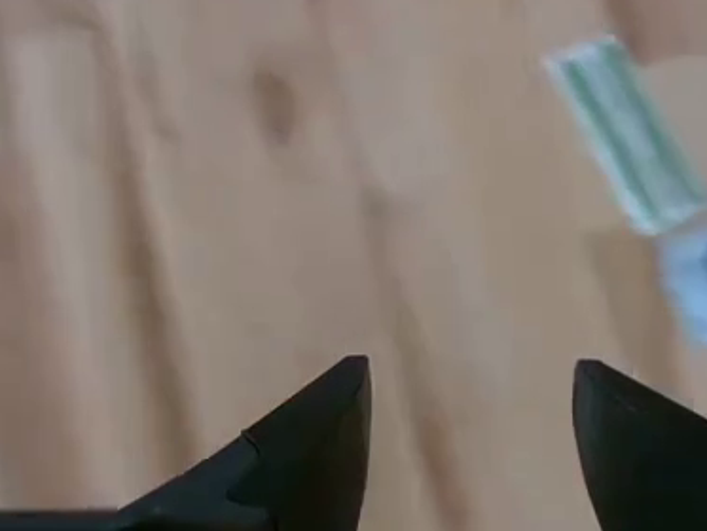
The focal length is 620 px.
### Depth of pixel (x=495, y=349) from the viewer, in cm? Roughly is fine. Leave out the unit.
25

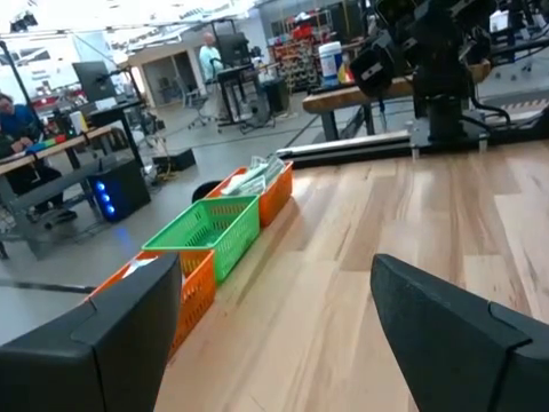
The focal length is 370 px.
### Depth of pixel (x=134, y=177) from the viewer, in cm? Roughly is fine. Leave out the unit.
355

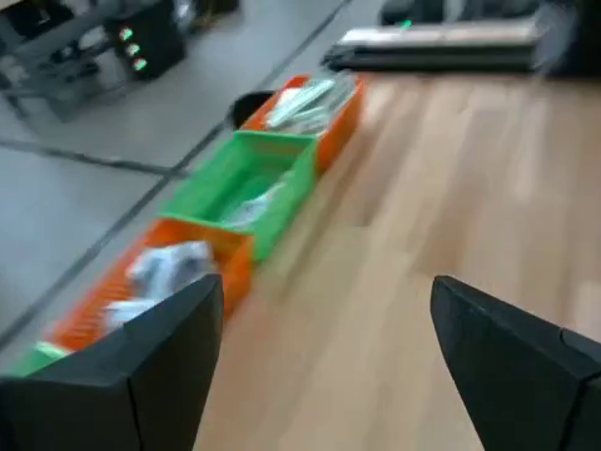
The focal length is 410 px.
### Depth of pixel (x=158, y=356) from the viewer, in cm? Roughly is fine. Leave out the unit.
7

